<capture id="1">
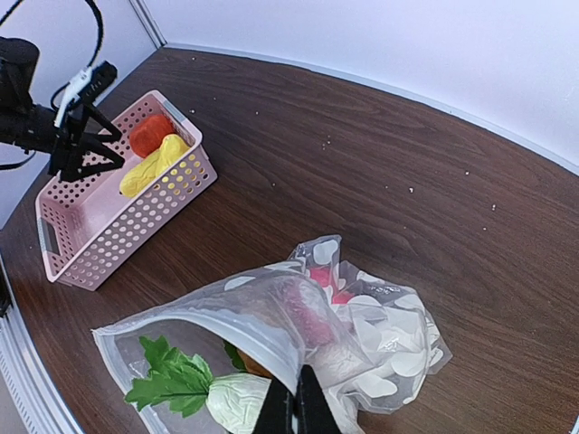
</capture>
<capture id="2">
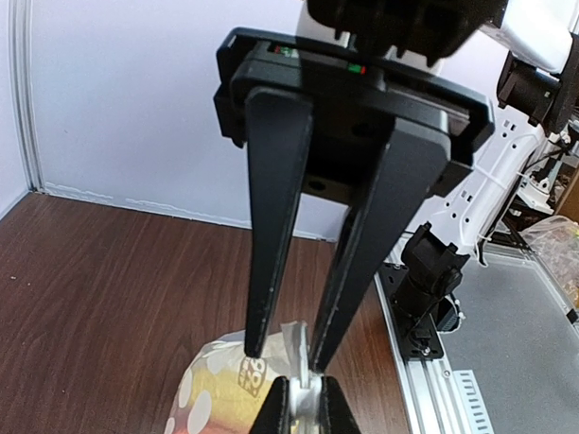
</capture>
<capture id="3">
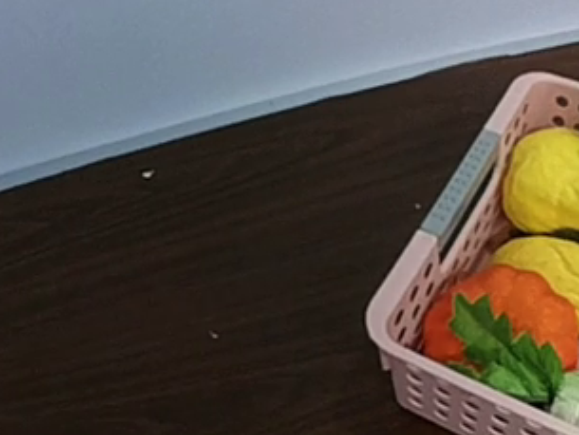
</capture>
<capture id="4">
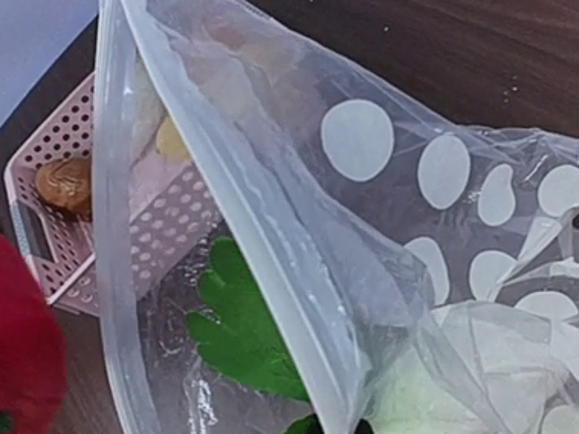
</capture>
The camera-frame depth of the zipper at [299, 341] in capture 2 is ten centimetres.
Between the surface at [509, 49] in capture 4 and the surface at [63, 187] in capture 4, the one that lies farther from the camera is the surface at [63, 187] in capture 4.
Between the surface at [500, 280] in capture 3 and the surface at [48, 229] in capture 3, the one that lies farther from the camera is the surface at [48, 229] in capture 3.
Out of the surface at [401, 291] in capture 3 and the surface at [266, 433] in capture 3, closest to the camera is the surface at [401, 291] in capture 3.
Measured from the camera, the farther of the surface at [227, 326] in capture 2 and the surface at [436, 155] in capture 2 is the surface at [227, 326] in capture 2.
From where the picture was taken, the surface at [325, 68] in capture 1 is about fifty-two centimetres away.
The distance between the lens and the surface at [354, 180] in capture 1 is thirty-nine centimetres.
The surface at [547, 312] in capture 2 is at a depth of fifty-two centimetres.
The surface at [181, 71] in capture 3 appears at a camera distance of fifty centimetres.
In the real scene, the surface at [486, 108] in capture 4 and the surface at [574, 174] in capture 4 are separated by ten centimetres, point to point.
